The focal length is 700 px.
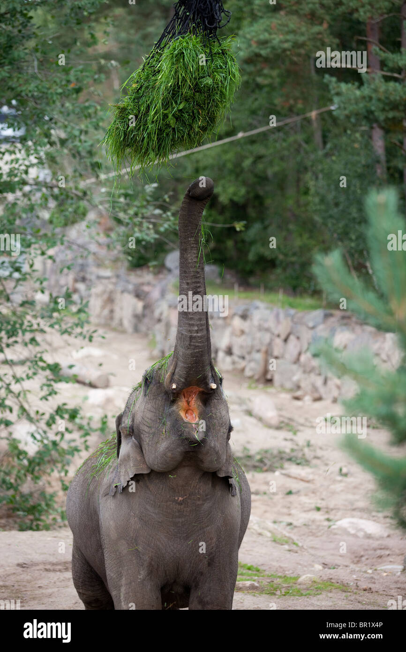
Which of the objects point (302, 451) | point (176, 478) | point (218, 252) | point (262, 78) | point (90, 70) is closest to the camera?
point (176, 478)

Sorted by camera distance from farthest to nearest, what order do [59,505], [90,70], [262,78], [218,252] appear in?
[218,252] > [262,78] > [59,505] > [90,70]

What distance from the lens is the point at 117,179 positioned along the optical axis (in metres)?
4.77

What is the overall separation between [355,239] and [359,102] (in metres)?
3.36

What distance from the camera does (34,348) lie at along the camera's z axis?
30.2 ft

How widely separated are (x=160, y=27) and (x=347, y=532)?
22333 millimetres

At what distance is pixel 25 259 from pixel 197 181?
5.23m

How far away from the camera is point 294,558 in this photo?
757 centimetres

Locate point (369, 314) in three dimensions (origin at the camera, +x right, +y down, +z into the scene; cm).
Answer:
(53, -4, 223)

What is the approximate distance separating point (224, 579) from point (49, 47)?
7360mm

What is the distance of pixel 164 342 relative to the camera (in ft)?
65.6

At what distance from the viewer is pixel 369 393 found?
7.14 ft

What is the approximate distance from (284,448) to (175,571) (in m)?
9.08

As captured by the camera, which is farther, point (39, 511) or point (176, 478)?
point (39, 511)

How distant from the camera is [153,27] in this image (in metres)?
26.3

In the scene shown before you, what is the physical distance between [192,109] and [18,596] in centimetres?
413

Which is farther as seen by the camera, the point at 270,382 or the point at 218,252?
the point at 218,252

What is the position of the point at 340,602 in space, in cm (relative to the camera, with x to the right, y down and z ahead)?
(111, 223, 569)

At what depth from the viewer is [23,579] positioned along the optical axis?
624cm

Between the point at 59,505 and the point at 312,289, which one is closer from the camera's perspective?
the point at 59,505

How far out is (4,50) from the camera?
25.5ft

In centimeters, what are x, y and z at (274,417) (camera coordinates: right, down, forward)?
(144, 183, 1408)

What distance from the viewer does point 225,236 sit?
25078 mm
